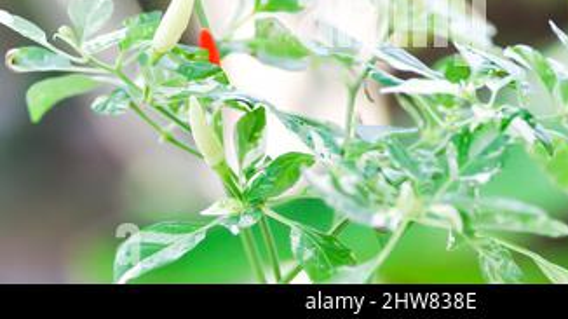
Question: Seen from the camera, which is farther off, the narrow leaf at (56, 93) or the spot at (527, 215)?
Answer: the narrow leaf at (56, 93)

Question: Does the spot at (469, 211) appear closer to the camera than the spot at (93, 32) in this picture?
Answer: yep

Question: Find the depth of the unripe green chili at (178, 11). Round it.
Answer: about 0.50 m

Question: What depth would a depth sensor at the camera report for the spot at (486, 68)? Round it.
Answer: about 0.49 m

